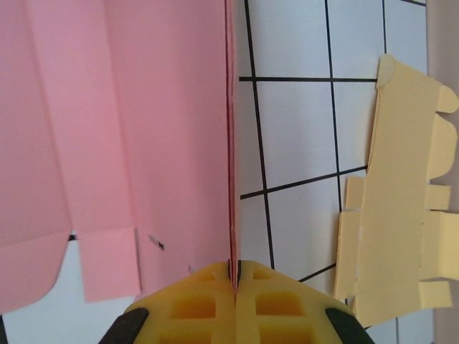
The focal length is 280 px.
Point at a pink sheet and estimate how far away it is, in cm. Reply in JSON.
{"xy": [115, 107], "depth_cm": 18.9}
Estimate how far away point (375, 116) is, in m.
0.327
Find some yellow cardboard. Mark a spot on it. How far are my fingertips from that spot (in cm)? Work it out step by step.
Where the fingertips would meet: at (235, 279), depth ≈ 9.3 cm
Yellow cardboard: at (400, 247), depth ≈ 37.3 cm
Forward = object depth - fingertip depth = 37.3 - 9.3 = 28.0 cm
Right of the fingertips ≈ 22.5 cm
Down from the fingertips ≈ 6.2 cm
Distance = √(forward² + right² + down²) = √(28.0² + 22.5² + 6.2²) = 36.5 cm
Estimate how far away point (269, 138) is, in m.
0.257
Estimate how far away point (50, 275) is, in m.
0.175
